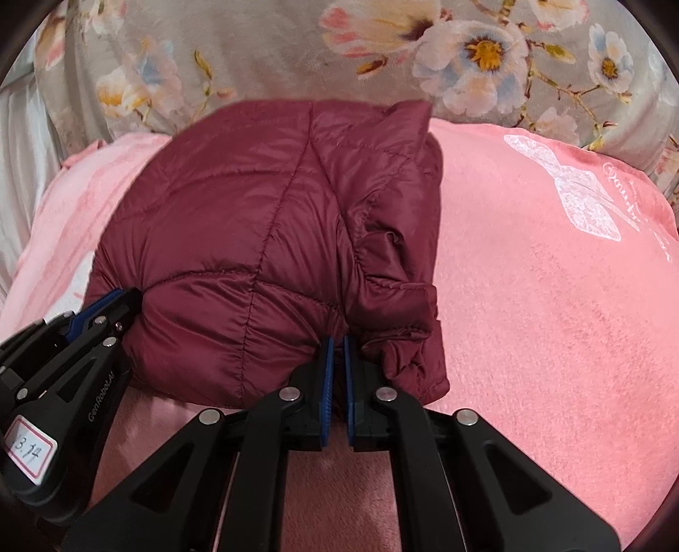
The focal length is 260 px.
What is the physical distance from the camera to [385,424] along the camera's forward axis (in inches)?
2.64

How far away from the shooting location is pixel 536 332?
130 millimetres

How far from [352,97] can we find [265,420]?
46.9 centimetres

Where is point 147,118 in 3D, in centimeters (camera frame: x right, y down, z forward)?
(-42.9, -35.3, 38.5)

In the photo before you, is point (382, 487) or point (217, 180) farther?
point (217, 180)

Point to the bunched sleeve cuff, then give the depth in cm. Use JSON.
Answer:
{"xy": [403, 306], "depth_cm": 9.8}

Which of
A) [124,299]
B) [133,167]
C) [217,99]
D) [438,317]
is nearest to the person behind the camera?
[124,299]

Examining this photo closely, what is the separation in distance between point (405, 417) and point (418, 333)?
0.04 meters

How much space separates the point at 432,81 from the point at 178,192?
423mm

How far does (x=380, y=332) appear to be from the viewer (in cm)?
10.2

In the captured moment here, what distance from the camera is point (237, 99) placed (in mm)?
376

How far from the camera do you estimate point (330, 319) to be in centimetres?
11.5

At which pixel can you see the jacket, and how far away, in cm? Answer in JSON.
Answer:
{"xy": [255, 221], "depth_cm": 11.5}

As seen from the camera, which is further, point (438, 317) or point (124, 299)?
point (438, 317)

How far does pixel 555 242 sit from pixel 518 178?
11.1 cm

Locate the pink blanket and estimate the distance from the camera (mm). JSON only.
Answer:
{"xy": [552, 297], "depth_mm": 145}

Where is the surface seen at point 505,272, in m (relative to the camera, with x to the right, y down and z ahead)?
(0.123, -0.003, 0.166)

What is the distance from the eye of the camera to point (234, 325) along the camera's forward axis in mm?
102

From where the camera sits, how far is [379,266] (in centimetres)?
11.0

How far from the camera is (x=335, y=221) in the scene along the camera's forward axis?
120 millimetres
